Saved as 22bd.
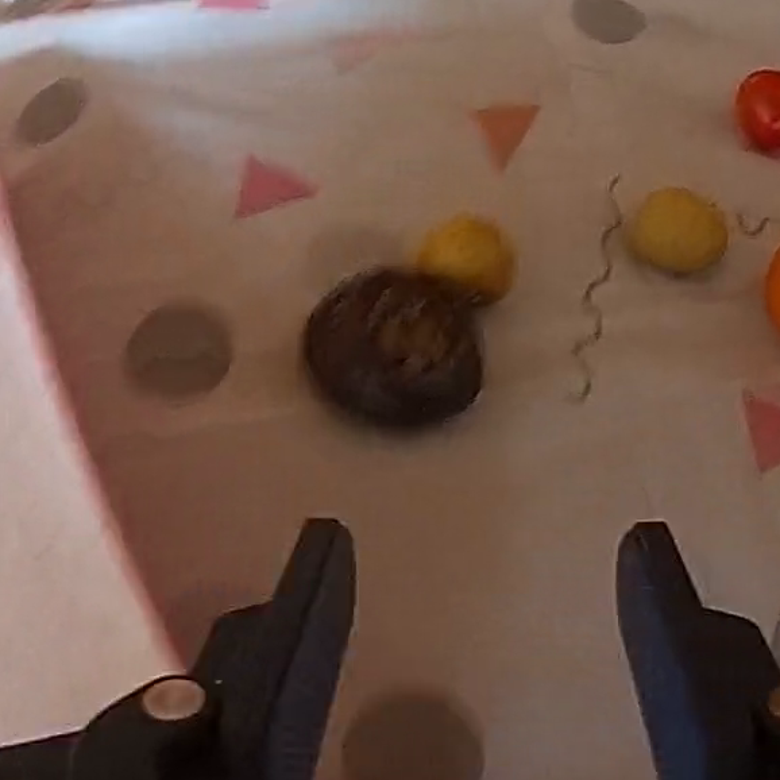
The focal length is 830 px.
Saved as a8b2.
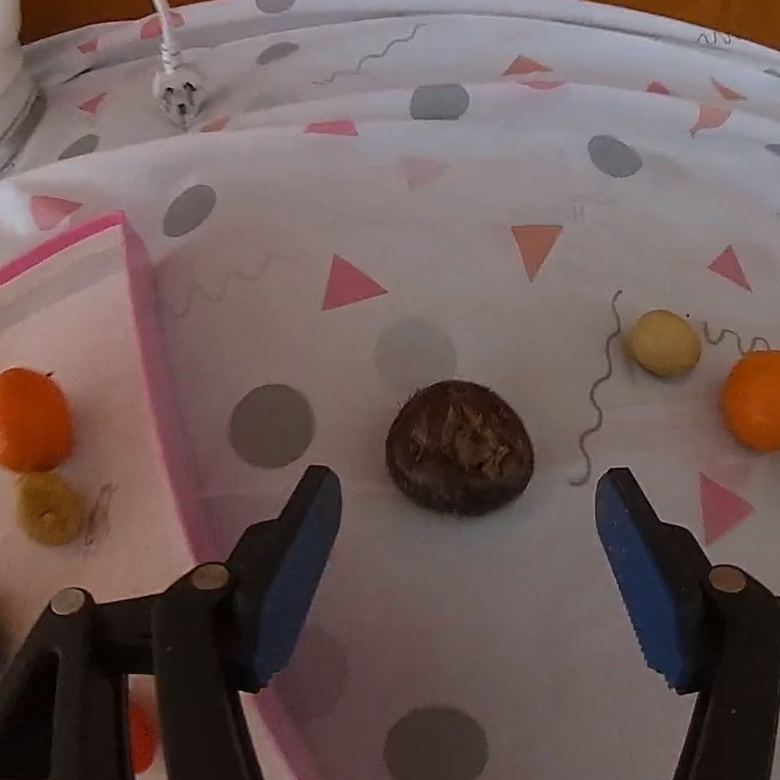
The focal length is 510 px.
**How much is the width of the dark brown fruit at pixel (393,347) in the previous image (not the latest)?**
44 mm

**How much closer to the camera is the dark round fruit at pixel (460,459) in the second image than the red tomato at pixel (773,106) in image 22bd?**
135 mm

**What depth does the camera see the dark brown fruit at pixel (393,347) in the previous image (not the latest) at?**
197 mm

